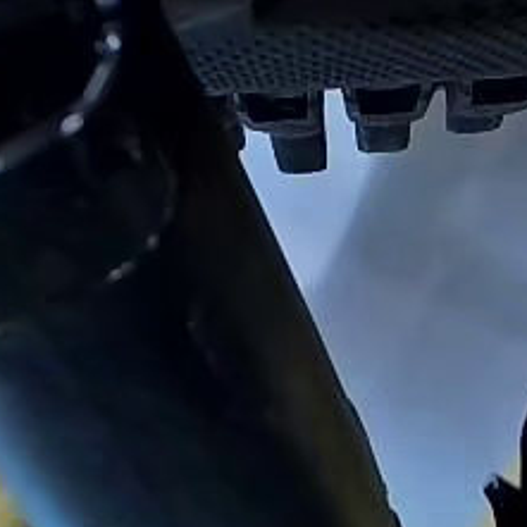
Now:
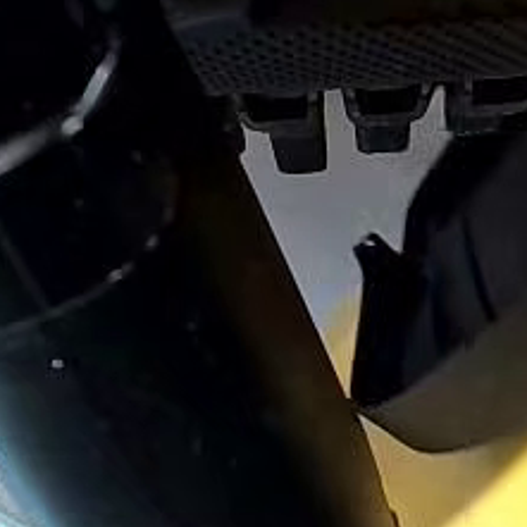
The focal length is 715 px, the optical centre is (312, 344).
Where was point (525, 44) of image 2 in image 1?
on the gripper
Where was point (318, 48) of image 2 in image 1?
on the gripper
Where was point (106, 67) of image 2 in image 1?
on the gripper
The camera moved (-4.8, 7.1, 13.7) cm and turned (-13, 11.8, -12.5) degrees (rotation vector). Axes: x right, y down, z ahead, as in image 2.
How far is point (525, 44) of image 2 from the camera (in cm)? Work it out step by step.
Same point in image 1: it moves with the camera, so can't triangulate
Depth ~ 6.3 cm
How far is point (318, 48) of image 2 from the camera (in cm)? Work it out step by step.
Same point in image 1: it moves with the camera, so can't triangulate
Depth ~ 6.2 cm
